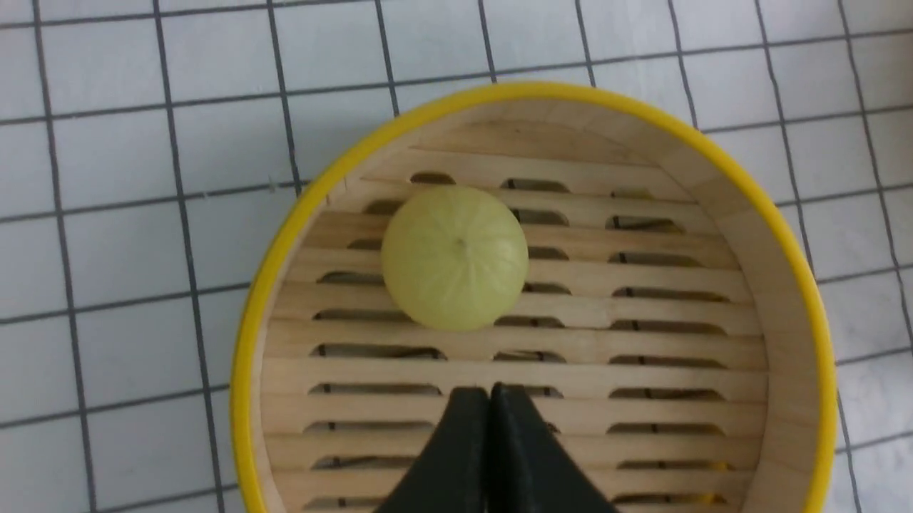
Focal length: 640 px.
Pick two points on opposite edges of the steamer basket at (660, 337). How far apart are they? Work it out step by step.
Real size ≈ 21.6 cm
Edge pixels: (248, 298), (819, 298)
Apparent size = 819 - 248 = 571 px
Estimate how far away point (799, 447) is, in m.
0.255
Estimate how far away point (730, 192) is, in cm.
26.4
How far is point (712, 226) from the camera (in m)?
0.285
